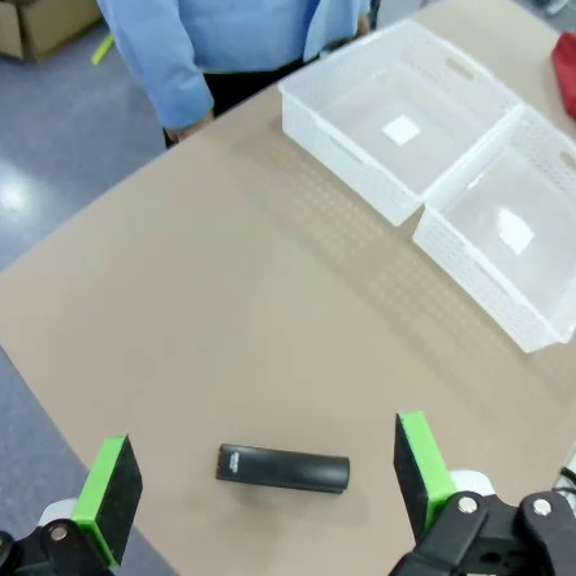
In the real world, the longest dimension of the stapler is about 11.5 centimetres.
The depth of the stapler is 38.3 centimetres.
